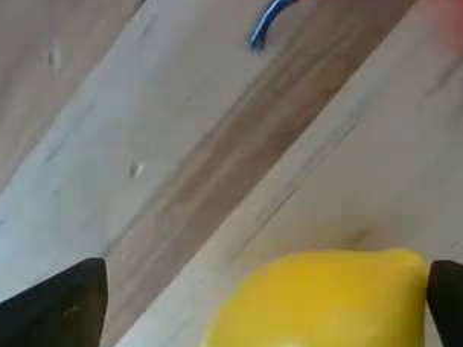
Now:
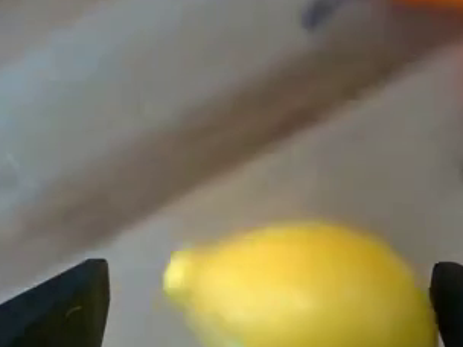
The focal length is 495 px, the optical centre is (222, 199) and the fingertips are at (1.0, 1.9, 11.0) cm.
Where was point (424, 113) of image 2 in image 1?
[404, 85]
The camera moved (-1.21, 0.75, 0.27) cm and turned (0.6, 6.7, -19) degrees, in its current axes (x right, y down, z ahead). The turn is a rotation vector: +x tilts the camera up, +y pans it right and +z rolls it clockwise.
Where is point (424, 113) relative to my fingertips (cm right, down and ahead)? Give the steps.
Same point in image 1: (404, 85)
Lens distortion: small
Corrected for the turn = (404, 85) rotated by (-0.6, -6.7, 19) degrees = (366, 148)
Shift in x = 366 - 424 = -58 px
Pixels from centre = 366 - 222 = 144 px
Depth = (focal length * move right - pixels from centre * move ahead) / shift = (495 * (-1.21) - 144 * 0.27) / (-58) = (-598.95 - 38.88) / (-58) = -637.83 / (-58) = 11.0 cm
Right of the camera = (x - centre x) * depth / focal length = (424 - 222) * 11.0 / 495 = 4.5 cm
Down from the camera = (y - centre y) * depth / focal length = (113 - 199) * 11.0 / 495 = -1.9 cm
Offset = (right, down, depth) - fingertips = (4.5, -1.9, 11.0) - (1.0, 1.9, 11.0) = (3.5, -3.8, 0.0) cm
If I closed now, would that point be between the fingertips? no
